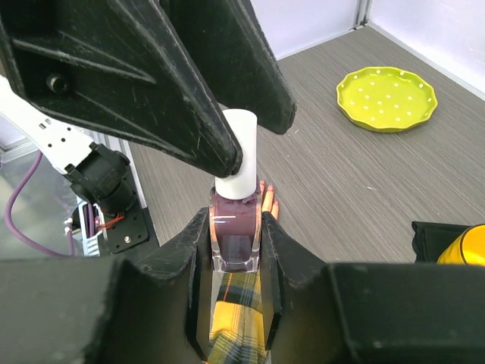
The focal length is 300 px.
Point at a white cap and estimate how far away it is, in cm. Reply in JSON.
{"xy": [238, 186], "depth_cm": 10.7}
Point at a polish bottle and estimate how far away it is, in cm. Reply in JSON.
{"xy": [235, 208], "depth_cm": 10.9}
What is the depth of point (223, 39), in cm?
11.8
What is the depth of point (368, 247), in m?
0.460
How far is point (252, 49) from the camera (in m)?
0.114
